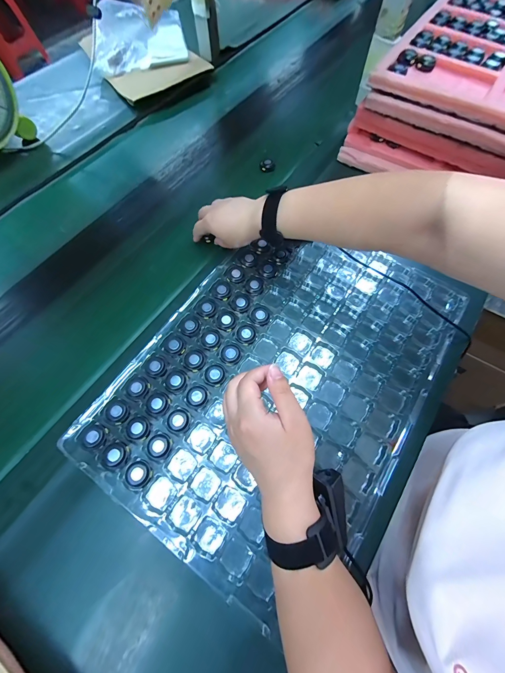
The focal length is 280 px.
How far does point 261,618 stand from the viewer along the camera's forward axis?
0.285 m

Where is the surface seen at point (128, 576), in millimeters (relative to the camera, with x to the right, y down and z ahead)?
(-139, 268, 310)

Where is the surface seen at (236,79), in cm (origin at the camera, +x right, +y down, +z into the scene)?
(-4.5, -71.3, 76.9)

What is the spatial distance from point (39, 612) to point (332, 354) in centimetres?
44.7

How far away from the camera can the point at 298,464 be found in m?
0.243

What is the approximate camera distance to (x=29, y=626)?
0.948 ft

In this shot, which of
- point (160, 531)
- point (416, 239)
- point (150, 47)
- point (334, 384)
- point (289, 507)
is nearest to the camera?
point (289, 507)

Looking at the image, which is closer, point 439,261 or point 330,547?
point 330,547

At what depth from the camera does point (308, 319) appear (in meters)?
0.427

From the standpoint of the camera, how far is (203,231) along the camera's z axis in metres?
0.452

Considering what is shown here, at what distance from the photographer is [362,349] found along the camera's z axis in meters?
0.416

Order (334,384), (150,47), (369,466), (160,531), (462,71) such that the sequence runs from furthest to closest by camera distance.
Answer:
(150,47)
(462,71)
(334,384)
(369,466)
(160,531)

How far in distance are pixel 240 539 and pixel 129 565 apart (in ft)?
0.422

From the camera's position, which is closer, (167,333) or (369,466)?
(369,466)

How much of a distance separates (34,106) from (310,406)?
0.984 m

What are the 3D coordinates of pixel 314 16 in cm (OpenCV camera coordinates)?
(21.6, -110.7, 96.0)

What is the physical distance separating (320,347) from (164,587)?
34.7cm

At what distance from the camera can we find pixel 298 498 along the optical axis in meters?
0.243

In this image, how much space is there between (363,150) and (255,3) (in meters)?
1.184

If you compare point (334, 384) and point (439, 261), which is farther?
point (334, 384)

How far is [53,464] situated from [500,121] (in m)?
0.788

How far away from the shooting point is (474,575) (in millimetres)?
207

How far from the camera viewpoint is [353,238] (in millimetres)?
326
